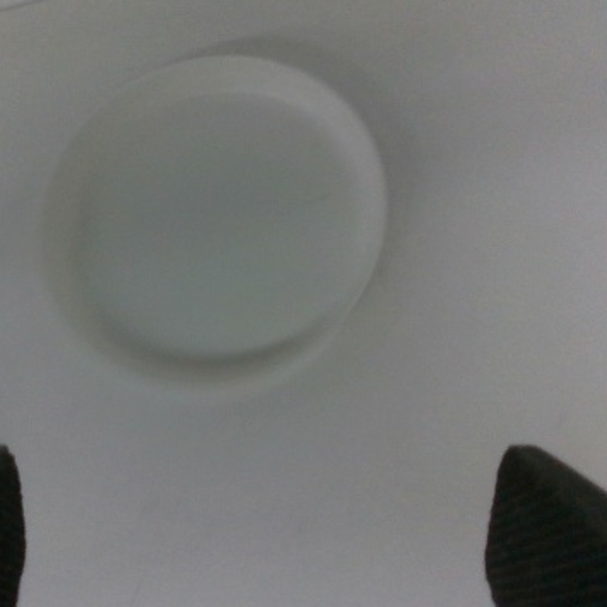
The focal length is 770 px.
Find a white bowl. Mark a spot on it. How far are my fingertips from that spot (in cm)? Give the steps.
Where the fingertips would meet: at (250, 511), depth: about 11.9 cm
White bowl: at (218, 209), depth: about 41.6 cm
Ahead = object depth - fingertip depth = 41.6 - 11.9 = 29.7 cm
Right of the fingertips: about 0.1 cm
Down from the fingertips: about -8.2 cm
Straight-line distance = sqrt(ahead^2 + right^2 + down^2) = sqrt(29.7^2 + 0.1^2 + (-8.2)^2) = 30.8 cm
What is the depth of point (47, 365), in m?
0.408
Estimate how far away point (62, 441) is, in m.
0.392
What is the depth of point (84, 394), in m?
0.399
